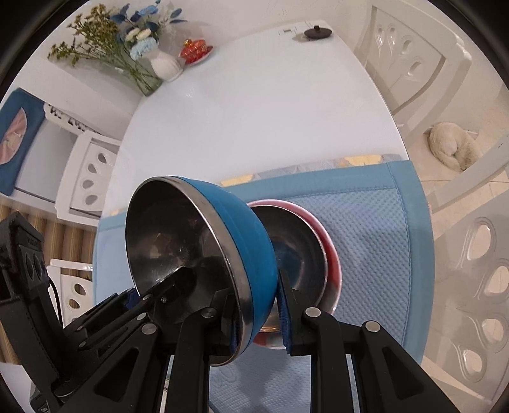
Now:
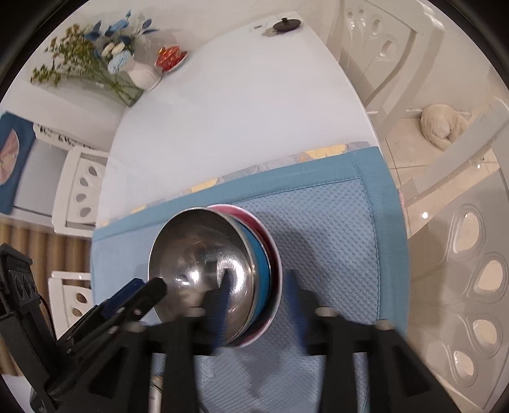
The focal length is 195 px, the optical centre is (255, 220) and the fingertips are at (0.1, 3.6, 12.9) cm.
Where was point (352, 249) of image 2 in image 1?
[389, 252]
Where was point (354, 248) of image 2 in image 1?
[391, 251]
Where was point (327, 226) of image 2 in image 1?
[369, 229]
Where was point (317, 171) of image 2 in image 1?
[358, 177]
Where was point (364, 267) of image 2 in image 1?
[398, 270]
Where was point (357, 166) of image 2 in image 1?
[394, 176]
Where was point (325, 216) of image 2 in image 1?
[367, 220]
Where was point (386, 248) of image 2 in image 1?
[418, 252]
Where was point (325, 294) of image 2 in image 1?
[359, 297]
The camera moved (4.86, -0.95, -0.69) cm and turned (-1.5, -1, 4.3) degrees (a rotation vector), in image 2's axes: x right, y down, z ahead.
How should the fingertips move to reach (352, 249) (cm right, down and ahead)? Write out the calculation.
Match in image 1: (389, 252)
Lens distortion: too large to triangulate
Depth ≈ 16.6 cm
Right of the camera ≈ 9.2 cm
Down from the camera ≈ 2.8 cm
From the fingertips = (right, down, depth) - fingertips = (9.2, 2.8, 16.6) - (0.1, 3.6, 12.9) = (9.1, -0.8, 3.7) cm
Between the fingers? no
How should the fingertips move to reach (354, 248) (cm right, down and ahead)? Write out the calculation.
Match in image 1: (391, 251)
Lens distortion: too large to triangulate
Depth ≈ 16.5 cm
Right of the camera ≈ 9.4 cm
Down from the camera ≈ 2.7 cm
From the fingertips = (right, down, depth) - fingertips = (9.4, 2.7, 16.5) - (0.1, 3.6, 12.9) = (9.3, -0.9, 3.6) cm
Between the fingers? no
